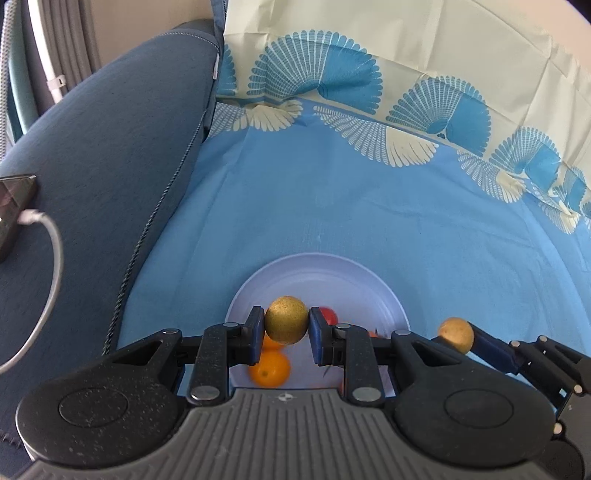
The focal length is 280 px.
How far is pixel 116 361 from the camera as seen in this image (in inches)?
2.68

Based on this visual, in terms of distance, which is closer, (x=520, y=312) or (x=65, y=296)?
(x=65, y=296)

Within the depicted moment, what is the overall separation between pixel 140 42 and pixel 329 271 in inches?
31.04

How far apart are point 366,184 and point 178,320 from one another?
325mm

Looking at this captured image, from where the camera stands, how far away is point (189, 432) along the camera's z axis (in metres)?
0.04

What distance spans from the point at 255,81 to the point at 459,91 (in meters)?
0.41

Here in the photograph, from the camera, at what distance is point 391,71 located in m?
0.41

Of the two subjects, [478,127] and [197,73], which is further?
[478,127]

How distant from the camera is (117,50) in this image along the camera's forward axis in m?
0.53

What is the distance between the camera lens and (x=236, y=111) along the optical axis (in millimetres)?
457

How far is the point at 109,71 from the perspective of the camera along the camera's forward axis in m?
0.26

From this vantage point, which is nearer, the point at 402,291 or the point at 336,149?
the point at 402,291

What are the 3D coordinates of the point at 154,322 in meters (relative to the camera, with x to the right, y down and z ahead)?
(-0.129, 0.073, 0.236)

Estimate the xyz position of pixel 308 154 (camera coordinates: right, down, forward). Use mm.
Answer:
(33, -148, 422)

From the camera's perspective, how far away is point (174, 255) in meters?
0.28

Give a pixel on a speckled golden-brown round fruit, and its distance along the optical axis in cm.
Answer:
(287, 325), 13.1 cm

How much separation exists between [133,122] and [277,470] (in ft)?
1.04

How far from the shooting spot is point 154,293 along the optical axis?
0.25 metres
